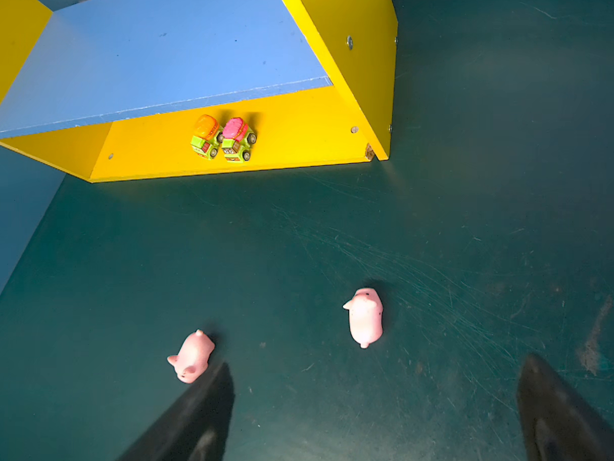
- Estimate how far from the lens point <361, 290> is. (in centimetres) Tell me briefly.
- Approximately 33.2 centimetres.
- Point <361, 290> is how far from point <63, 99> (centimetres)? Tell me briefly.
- Best guess: 40.5 centimetres.
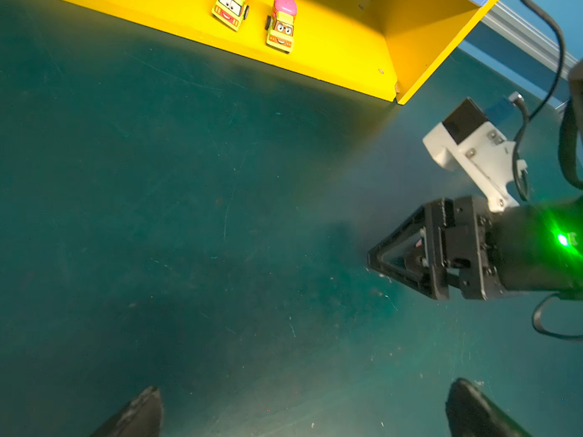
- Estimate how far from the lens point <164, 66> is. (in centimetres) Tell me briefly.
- Approximately 27.3 centimetres.
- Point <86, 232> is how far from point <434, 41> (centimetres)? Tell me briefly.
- Best guess: 41.0 centimetres.
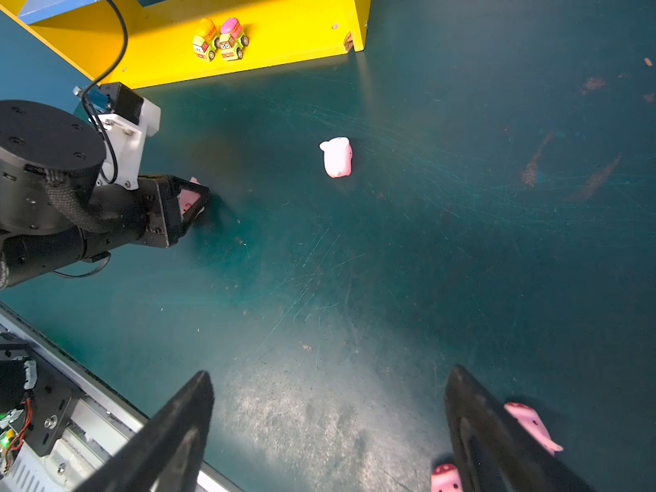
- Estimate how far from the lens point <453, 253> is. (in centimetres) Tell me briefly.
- Approximately 25.8 centimetres.
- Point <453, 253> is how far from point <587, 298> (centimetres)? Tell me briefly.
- Best guess: 9.9 centimetres.
